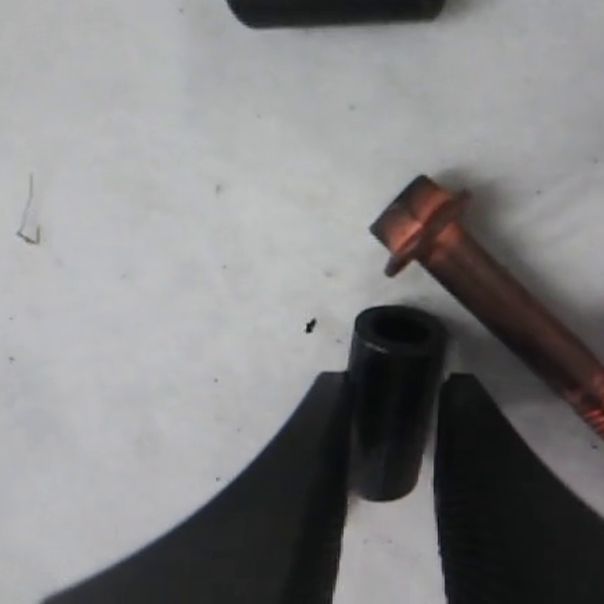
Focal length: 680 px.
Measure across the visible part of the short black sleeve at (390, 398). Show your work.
True span ≈ 3.5 cm
Edge pixels: (374, 500), (405, 307)
Span in pixels = √((405 − 374)² + (500 − 307)²) = 195 px
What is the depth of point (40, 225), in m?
0.17
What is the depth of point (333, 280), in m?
0.14
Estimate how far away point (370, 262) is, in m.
0.14
